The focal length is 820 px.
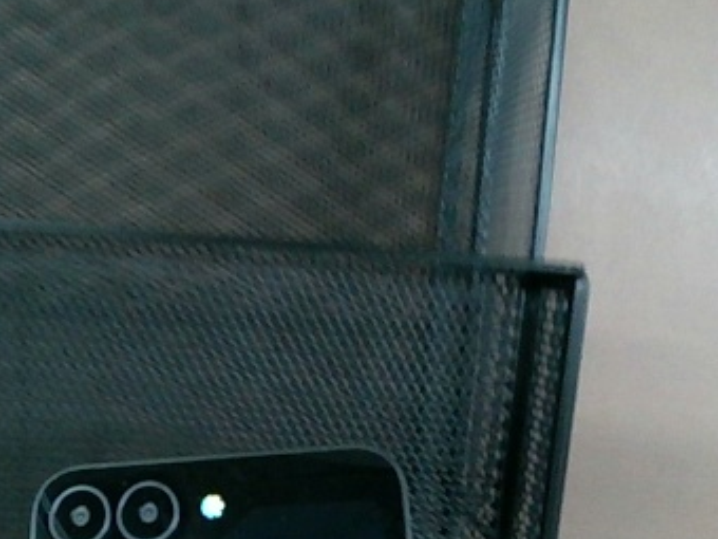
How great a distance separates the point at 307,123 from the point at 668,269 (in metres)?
0.171

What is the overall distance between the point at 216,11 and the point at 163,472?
241mm

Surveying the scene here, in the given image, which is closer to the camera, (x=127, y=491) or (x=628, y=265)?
(x=127, y=491)

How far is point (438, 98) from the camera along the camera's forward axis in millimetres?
358

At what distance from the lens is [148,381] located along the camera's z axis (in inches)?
13.35

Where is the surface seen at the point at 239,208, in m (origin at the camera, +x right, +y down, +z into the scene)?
(-0.051, -0.025, 0.348)

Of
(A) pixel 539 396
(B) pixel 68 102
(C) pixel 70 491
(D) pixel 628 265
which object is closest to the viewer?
(C) pixel 70 491

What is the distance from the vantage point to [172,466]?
5.89 inches

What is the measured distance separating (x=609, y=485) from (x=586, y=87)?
0.176 metres

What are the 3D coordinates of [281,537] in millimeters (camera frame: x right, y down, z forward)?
(-14, 50, 147)

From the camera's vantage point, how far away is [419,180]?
359mm

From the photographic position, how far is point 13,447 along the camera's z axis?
33.0 cm

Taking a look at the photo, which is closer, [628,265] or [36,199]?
[36,199]

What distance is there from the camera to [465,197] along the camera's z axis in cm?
35.6

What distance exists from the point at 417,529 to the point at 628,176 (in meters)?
0.179

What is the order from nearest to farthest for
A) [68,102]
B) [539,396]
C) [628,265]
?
1. [539,396]
2. [68,102]
3. [628,265]

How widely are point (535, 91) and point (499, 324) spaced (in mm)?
69

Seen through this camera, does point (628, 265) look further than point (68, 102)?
Yes

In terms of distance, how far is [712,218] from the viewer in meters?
0.377

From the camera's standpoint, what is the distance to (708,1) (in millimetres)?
373

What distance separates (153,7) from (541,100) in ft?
0.577

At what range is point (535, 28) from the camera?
254 mm

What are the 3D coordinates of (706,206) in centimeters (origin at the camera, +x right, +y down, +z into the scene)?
(15.1, -2.7, 37.6)
